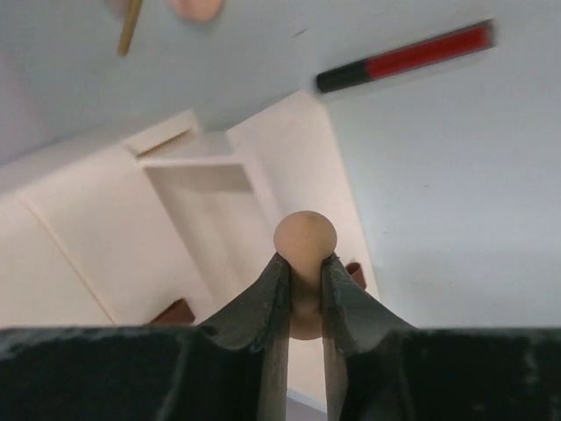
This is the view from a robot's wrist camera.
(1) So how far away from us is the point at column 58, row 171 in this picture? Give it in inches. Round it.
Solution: Roughly 11 inches.
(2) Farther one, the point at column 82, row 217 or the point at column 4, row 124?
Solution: The point at column 4, row 124.
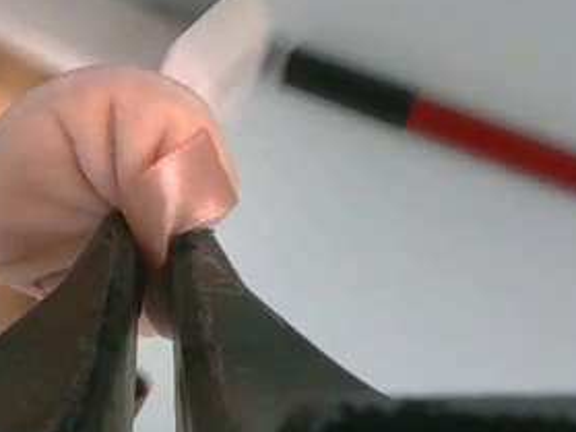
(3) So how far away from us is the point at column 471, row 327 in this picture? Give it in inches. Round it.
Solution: Roughly 12 inches.
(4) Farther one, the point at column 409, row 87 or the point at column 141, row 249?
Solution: The point at column 409, row 87.
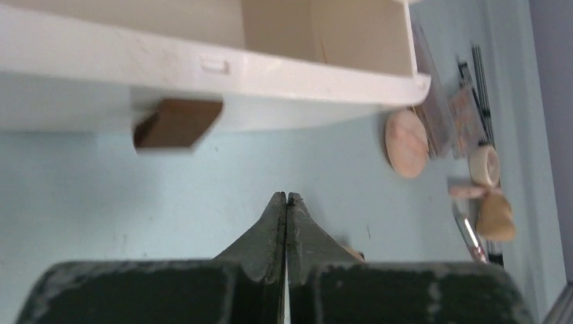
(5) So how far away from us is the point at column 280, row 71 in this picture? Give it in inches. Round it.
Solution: Roughly 4 inches.
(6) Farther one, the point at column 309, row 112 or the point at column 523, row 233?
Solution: The point at column 523, row 233.
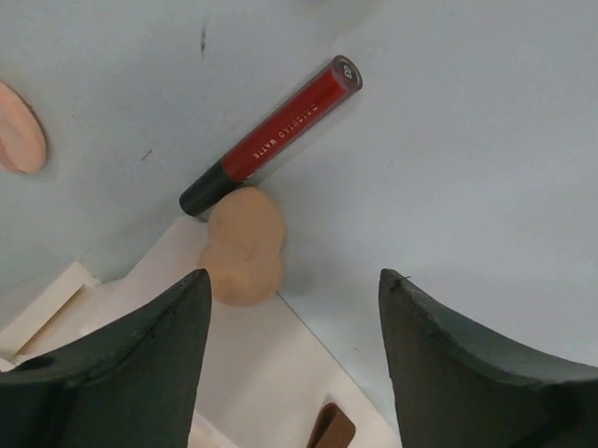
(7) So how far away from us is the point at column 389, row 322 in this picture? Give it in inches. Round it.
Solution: Roughly 5 inches.
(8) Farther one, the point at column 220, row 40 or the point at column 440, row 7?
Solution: The point at column 220, row 40.
